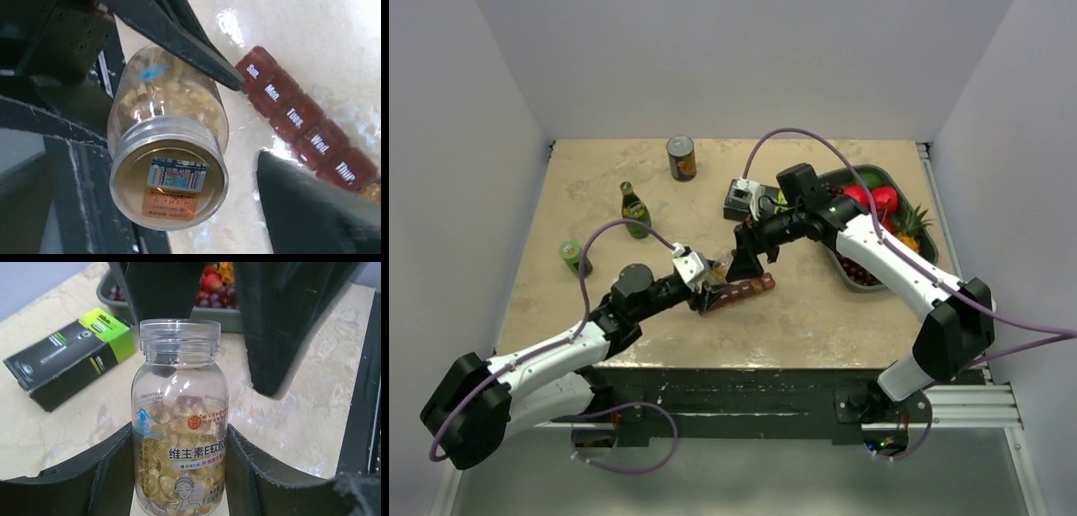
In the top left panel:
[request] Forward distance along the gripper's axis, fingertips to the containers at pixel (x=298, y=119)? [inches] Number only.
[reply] 4.2
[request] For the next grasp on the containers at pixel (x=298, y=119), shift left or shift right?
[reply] right
